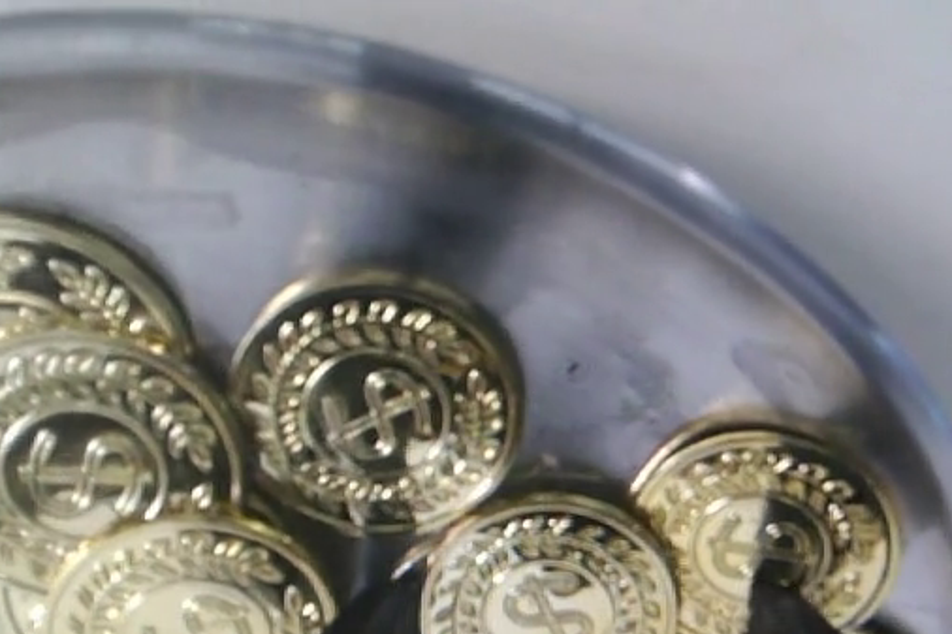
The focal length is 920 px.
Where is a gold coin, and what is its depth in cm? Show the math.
Position in the image: (379, 386)
Opposite edges: (238, 401), (520, 401)
Size in the image = 520 - 238 = 282 px
Actual size ≈ 3.3 cm
Depth = focal length × actual size / size in the image = 920 × 3.3 / 282 = 10.8 cm
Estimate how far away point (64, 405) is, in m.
0.107
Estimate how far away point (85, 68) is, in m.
0.095
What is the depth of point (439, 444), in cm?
11.2
